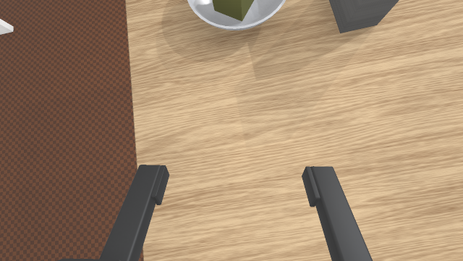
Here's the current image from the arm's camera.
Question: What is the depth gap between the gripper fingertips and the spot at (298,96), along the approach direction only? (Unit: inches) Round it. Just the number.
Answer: 5

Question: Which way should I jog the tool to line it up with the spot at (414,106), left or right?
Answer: right

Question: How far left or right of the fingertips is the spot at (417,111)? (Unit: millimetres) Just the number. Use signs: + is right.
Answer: 205

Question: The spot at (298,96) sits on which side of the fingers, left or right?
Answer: right

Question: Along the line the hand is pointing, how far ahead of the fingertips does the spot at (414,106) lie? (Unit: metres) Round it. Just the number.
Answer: 0.12

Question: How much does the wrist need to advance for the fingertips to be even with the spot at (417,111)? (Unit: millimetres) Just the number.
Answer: 115

